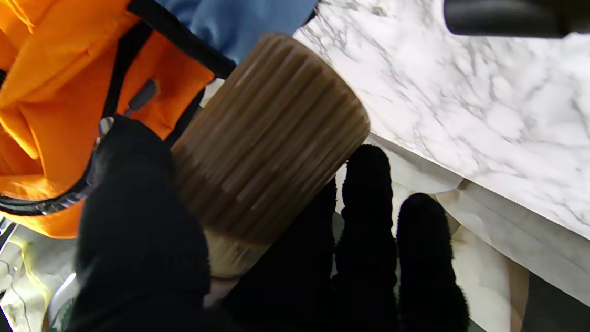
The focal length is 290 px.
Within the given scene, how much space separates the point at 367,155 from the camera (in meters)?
0.117

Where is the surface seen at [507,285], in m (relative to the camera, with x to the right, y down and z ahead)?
(0.406, 0.227, 0.530)

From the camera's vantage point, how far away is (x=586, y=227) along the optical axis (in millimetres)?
312

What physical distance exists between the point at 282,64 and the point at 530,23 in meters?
0.104

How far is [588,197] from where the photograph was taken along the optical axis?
0.863 feet

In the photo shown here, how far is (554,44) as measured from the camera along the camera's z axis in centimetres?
16.1

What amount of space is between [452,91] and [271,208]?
0.228 metres

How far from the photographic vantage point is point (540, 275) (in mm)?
515

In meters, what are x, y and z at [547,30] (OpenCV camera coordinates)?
(0.098, -0.052, 0.114)

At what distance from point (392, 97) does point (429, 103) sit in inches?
1.90

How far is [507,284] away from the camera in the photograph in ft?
1.739

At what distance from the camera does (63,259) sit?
3.049 feet

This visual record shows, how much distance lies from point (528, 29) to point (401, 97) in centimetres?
20.8

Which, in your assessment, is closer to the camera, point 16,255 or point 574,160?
point 574,160

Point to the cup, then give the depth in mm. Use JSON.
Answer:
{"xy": [270, 138], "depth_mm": 93}

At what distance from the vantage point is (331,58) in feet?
1.136

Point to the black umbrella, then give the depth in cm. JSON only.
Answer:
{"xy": [493, 12], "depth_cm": 12.4}

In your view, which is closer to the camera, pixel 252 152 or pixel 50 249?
pixel 252 152

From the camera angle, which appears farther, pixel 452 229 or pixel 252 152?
pixel 452 229
